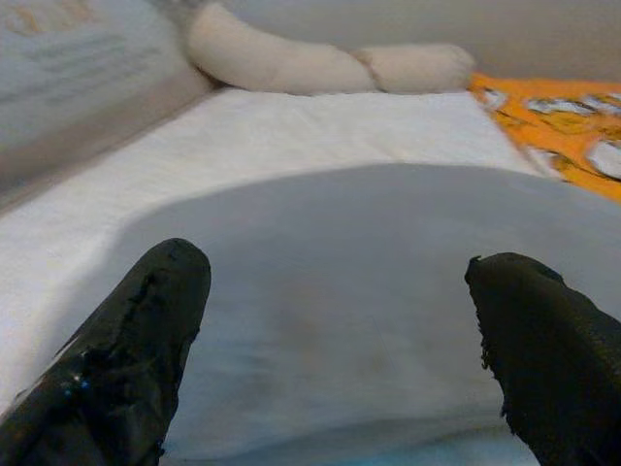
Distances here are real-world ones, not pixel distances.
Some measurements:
- the point at x=419, y=131 distance from the point at x=16, y=167: 26.2 inches.
- the point at x=356, y=391 depth (from camera): 6.8 inches.
- depth at the point at x=136, y=282: 2.9 inches.
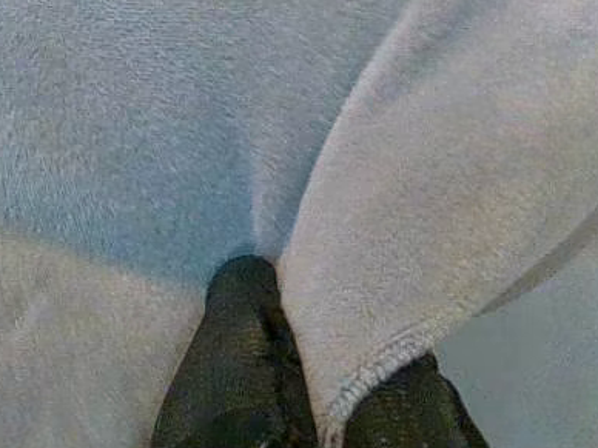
- the point at x=356, y=42 distance from the point at x=444, y=231: 1.5 inches.
- the point at x=356, y=42 depth (from camera): 3.8 inches.
- depth at the point at x=194, y=270: 3.8 inches.
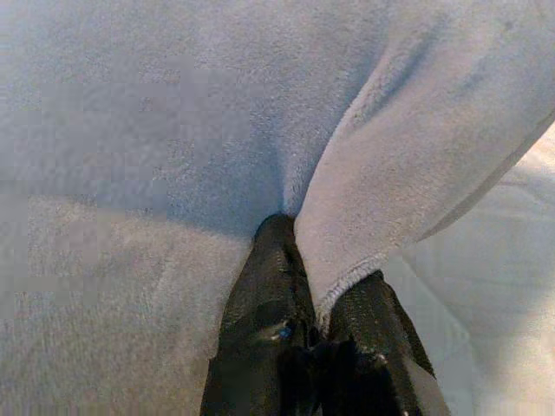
- the point at x=462, y=157 distance from the point at x=110, y=319: 3.2 inches.
- the point at x=375, y=112 depth (from camera): 3.3 inches.
- depth at the point at x=110, y=319: 2.9 inches.
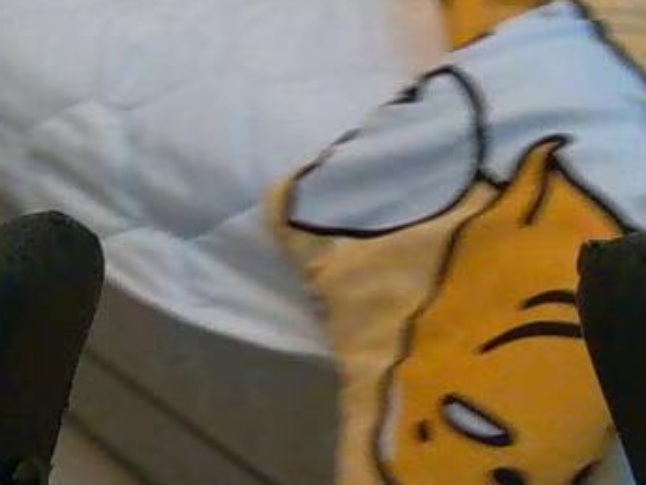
- the point at x=525, y=439 distance from the point at x=459, y=53: 8.0 inches.
- the point at x=628, y=321 depth (from camera): 3.7 inches.
- depth at the point at x=637, y=463: 3.6 inches.
